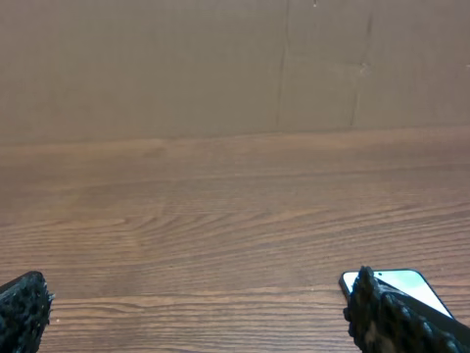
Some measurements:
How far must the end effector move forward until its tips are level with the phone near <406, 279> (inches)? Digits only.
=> 5.9
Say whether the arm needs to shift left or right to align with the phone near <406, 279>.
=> right
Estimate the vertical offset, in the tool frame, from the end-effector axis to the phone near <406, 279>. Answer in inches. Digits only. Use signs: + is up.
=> -5.5
